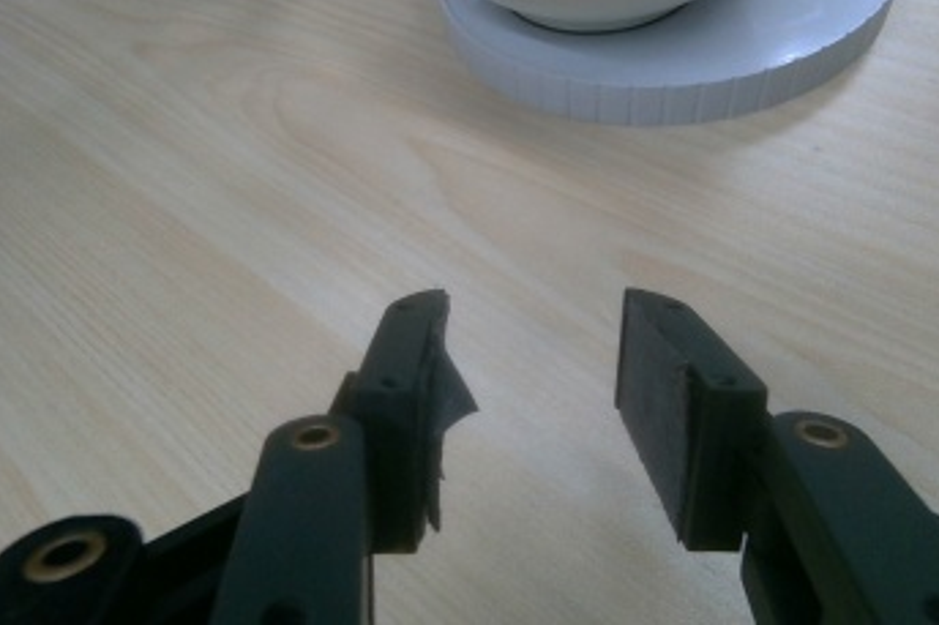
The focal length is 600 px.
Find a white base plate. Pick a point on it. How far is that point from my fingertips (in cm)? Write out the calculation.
Where the fingertips would meet: at (526, 332), depth ≈ 11.2 cm
White base plate: at (771, 34), depth ≈ 18.2 cm
Forward = object depth - fingertip depth = 18.2 - 11.2 = 7.0 cm
Right of the fingertips ≈ 8.1 cm
Down from the fingertips ≈ -8.8 cm
Total distance = √(forward² + right² + down²) = √(7.0² + 8.1² + (-8.8)²) = 13.9 cm
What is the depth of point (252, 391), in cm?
15.9
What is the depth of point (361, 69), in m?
0.229
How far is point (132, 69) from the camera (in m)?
0.256
